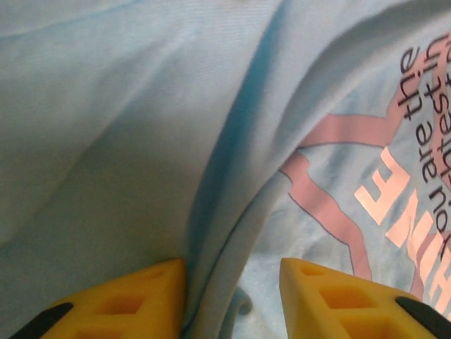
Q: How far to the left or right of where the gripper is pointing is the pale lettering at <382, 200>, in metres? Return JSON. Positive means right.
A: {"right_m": 0.076}
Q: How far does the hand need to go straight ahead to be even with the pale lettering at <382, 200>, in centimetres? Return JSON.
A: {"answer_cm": 4.7}
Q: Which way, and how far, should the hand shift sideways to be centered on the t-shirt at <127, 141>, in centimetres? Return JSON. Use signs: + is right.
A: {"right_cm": -3.3}
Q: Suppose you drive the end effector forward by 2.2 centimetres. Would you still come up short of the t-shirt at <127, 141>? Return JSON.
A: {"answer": false}
